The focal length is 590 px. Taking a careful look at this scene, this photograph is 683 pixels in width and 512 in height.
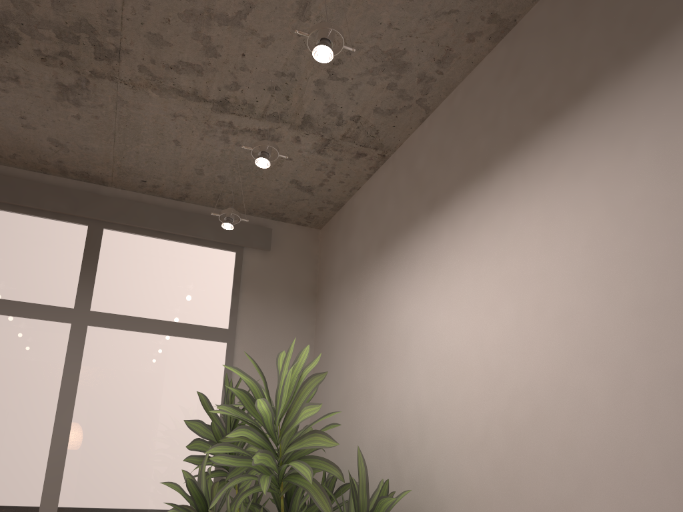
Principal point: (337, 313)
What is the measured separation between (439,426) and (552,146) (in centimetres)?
125

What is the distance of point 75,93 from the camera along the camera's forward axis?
3.11m

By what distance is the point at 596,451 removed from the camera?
1780mm

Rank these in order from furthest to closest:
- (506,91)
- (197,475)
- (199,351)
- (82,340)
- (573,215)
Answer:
(199,351) > (82,340) > (197,475) > (506,91) > (573,215)

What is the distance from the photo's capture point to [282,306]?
4403 mm

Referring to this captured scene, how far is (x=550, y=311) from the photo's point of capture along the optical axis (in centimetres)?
206

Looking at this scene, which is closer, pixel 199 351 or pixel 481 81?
pixel 481 81

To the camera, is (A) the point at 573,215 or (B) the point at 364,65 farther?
(B) the point at 364,65

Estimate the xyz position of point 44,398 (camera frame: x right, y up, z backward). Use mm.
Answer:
(-1822, -530, -3662)

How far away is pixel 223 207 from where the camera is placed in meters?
4.37

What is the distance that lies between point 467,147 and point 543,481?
154cm

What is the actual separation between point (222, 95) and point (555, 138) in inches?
68.5

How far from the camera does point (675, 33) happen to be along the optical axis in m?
1.72

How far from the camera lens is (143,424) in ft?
12.6

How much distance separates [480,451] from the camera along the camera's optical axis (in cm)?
232

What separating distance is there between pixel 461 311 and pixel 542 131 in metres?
0.80

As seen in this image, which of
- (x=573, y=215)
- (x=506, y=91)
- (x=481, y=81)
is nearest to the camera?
(x=573, y=215)

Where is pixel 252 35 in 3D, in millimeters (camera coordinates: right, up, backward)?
(-379, 1246, -2637)

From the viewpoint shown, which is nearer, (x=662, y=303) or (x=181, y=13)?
(x=662, y=303)

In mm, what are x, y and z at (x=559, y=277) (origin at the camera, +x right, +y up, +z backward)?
(771, 125, -2037)

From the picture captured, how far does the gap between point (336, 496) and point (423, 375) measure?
1.02 m

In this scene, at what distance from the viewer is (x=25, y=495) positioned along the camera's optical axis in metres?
3.51

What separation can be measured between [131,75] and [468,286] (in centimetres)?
196
